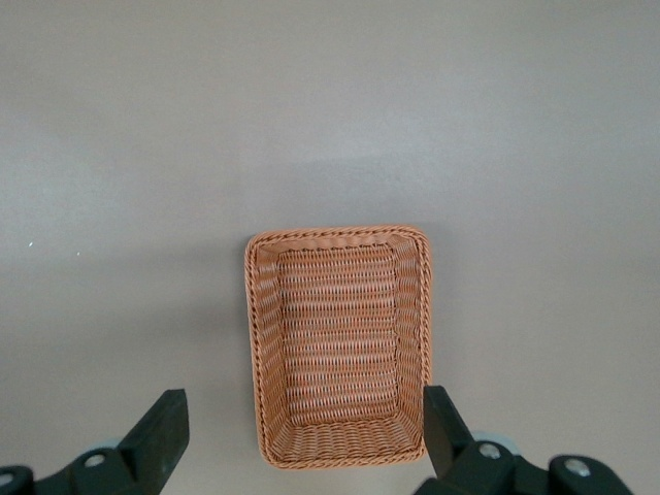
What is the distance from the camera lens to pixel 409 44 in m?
0.545

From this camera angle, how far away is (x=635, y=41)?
54.9cm

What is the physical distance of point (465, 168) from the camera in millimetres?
571

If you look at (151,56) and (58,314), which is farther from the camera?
(58,314)

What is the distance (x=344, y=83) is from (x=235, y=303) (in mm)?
351

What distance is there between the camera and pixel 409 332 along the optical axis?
0.564 m

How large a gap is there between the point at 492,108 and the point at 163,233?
0.501 meters

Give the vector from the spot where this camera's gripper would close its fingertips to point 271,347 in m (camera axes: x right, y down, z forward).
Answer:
(-0.075, 0.078, 0.397)

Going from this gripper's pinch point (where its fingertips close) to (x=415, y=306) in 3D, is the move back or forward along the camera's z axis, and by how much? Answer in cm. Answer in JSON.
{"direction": "forward", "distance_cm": 38.4}

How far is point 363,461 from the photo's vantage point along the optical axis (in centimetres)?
53.2

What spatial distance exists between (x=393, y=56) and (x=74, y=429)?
2.391 feet

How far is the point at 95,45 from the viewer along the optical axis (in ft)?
1.768

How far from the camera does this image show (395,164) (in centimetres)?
56.8

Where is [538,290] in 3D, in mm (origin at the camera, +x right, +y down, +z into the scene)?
(310, 62, 597)

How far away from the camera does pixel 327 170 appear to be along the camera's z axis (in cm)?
56.7

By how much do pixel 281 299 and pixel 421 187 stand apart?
0.259m

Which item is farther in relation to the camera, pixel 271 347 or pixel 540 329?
pixel 540 329

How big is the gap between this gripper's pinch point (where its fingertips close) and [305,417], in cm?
47.9

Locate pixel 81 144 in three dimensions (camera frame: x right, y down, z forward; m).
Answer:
(-0.351, -0.146, 0.553)

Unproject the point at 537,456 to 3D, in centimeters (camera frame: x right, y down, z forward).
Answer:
(32.9, 33.2, 63.4)

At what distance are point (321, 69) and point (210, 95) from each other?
0.157 meters

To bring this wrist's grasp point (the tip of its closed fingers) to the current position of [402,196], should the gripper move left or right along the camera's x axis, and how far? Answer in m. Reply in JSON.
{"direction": "right", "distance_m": 0.112}

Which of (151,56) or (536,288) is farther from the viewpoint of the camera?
(536,288)

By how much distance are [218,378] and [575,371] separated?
55.3 cm

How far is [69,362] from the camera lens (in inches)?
23.36
